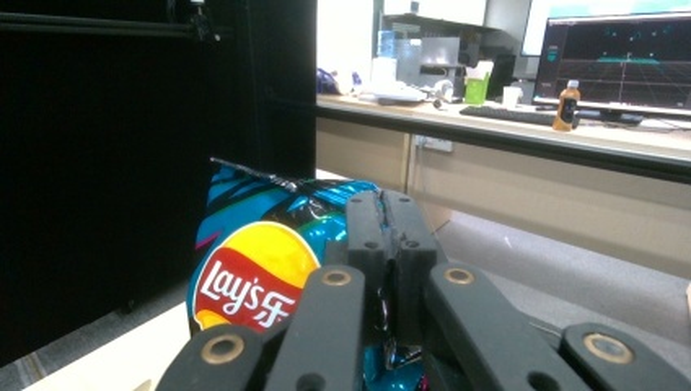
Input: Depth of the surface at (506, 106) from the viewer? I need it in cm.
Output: approximately 162.4 centimetres
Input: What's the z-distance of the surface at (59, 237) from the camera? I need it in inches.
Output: approximately 42.1 inches
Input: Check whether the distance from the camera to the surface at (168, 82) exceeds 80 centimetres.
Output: yep
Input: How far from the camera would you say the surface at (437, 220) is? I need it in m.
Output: approximately 2.010 metres
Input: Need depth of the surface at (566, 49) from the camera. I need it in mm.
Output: approximately 1445 millimetres
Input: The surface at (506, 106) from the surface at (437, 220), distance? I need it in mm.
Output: approximately 706 millimetres
